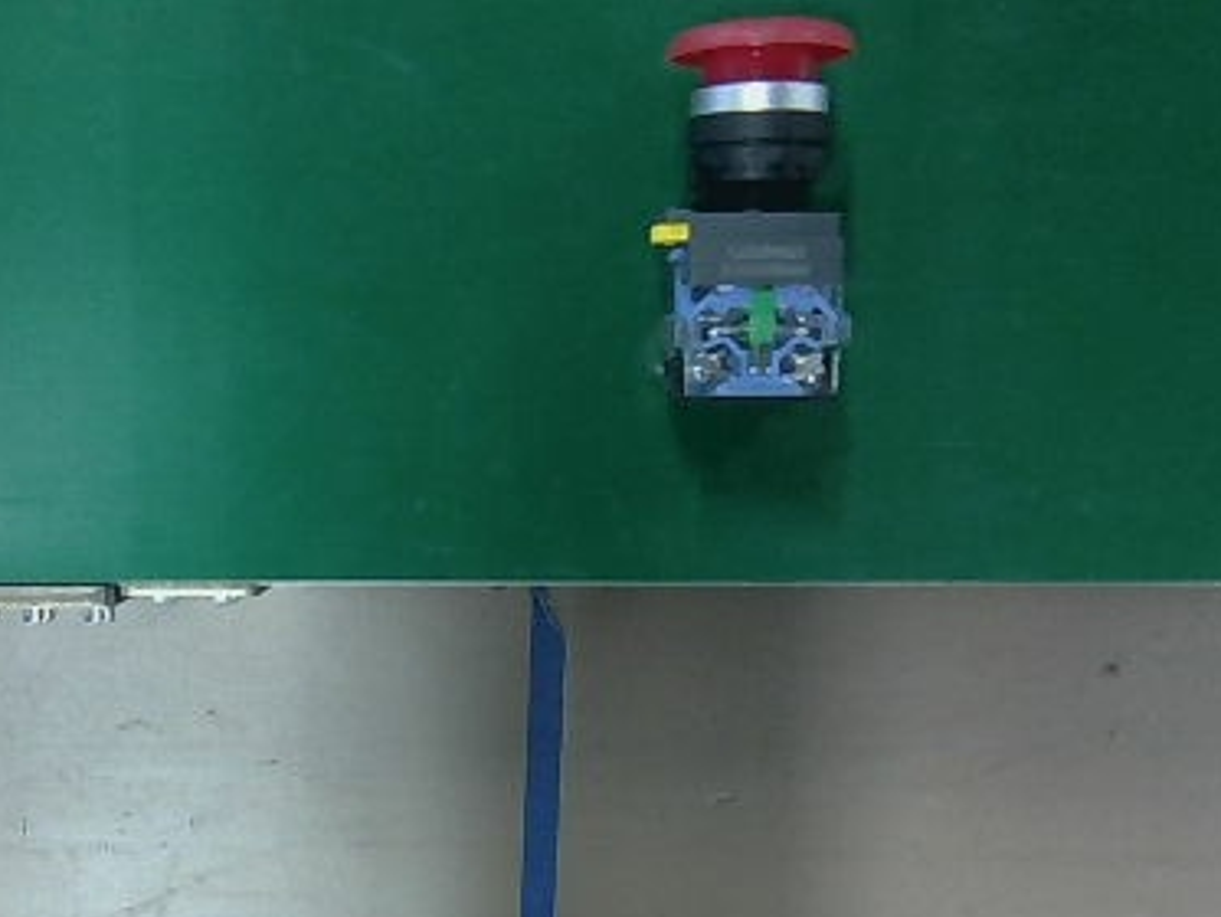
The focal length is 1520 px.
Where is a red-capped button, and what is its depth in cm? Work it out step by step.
Pixel: (747, 47)
Edges: (669, 53), (852, 46)
Apparent size = √((852 - 669)² + (53 - 46)²) = 183 px
Actual size ≈ 3.9 cm
Depth = focal length · actual size / apparent size = 1520 · 3.9 / 183 = 32.4 cm
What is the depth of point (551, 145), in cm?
34.4
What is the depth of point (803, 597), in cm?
42.9
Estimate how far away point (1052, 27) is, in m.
0.339
